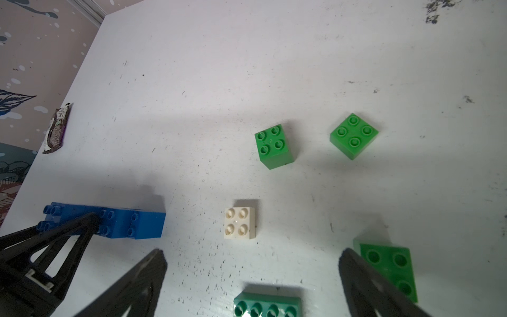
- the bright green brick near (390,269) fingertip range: 10.5 centimeters.
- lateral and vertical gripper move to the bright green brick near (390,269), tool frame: Right 9.7 centimeters, then down 3.6 centimeters.
